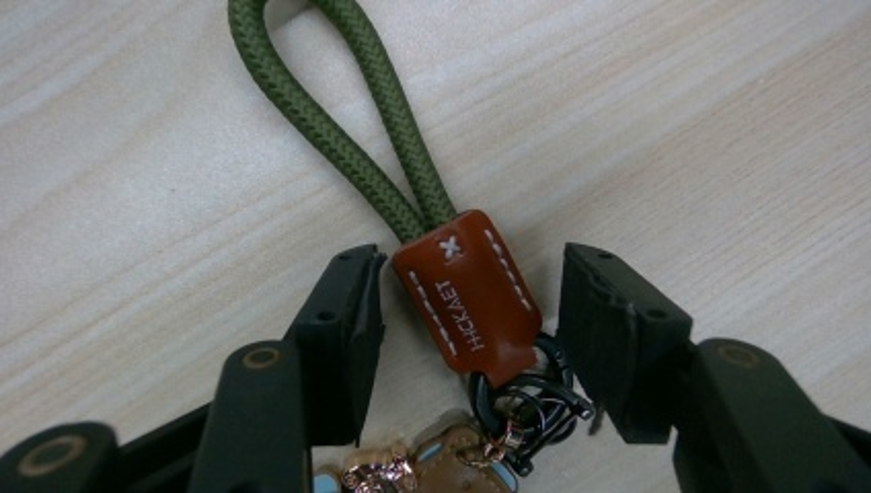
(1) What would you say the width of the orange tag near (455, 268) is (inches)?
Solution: 0.9 inches
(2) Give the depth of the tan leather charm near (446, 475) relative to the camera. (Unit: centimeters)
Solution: 10.7 centimeters
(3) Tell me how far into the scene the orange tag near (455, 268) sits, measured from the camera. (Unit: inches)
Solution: 3.8 inches
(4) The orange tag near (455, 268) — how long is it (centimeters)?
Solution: 3.8 centimeters
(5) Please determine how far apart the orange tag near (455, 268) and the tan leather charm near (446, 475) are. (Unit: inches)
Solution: 2.0 inches
